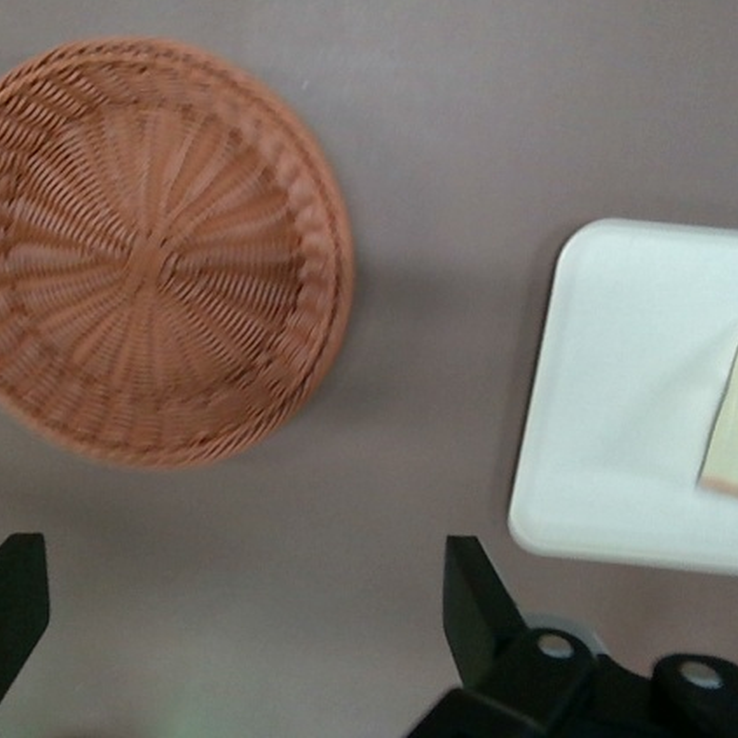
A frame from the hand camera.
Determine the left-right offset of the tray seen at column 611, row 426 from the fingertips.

25.3 centimeters right

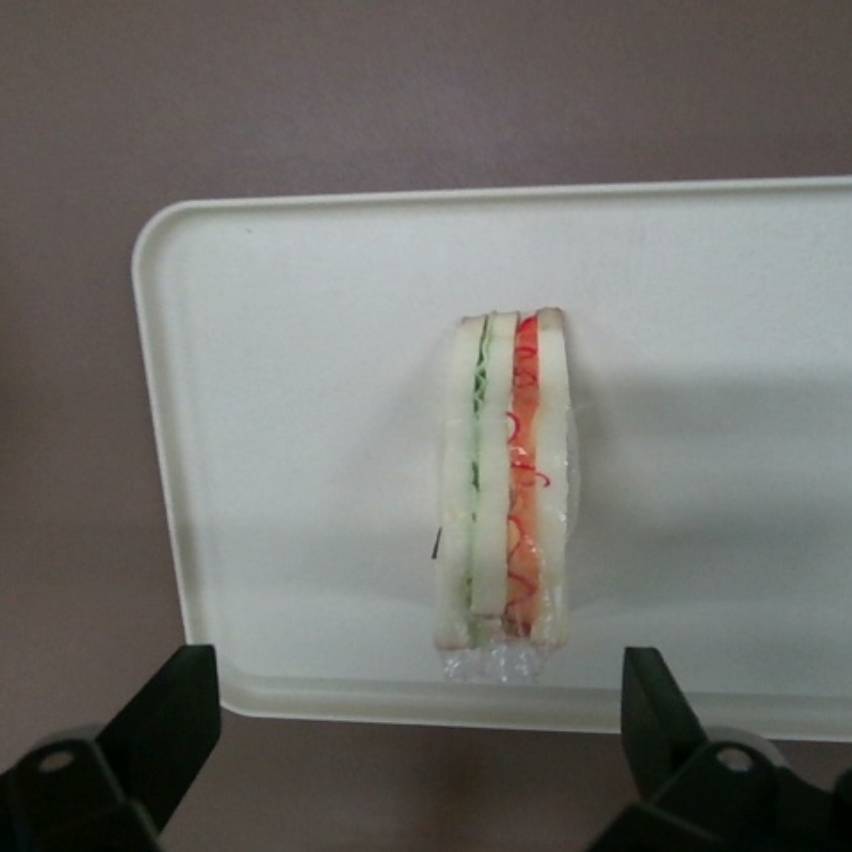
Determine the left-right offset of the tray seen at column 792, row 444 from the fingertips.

15.8 centimeters right

